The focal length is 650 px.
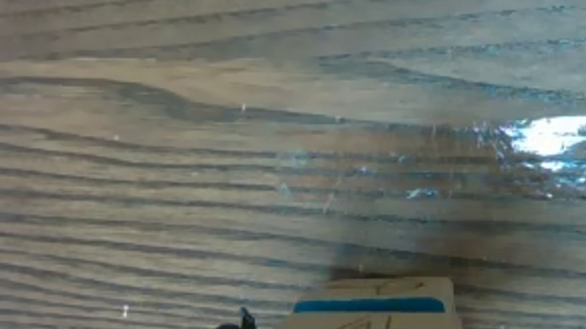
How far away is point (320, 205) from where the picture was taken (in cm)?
15.9

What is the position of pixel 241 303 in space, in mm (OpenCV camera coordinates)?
(-12, 34, 163)

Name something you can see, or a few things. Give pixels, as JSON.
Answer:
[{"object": "tower", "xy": [368, 305]}]

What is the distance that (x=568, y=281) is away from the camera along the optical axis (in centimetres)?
14.2

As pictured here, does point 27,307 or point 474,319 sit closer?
point 474,319

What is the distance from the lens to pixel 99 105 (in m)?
0.176

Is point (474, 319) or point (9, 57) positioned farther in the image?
point (9, 57)

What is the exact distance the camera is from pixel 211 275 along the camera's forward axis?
166mm

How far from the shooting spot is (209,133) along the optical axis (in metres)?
0.168

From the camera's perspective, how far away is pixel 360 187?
0.513 feet

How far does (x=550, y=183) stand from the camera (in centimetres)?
14.4

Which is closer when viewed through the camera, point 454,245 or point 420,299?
point 420,299

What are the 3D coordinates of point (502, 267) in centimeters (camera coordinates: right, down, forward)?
(4.8, 2.4, 14.7)

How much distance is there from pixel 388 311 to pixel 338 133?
57 millimetres

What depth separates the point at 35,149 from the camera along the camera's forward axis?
18.1cm

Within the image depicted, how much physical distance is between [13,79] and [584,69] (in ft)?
0.485

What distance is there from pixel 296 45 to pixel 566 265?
3.28 inches

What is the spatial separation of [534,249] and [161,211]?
92mm
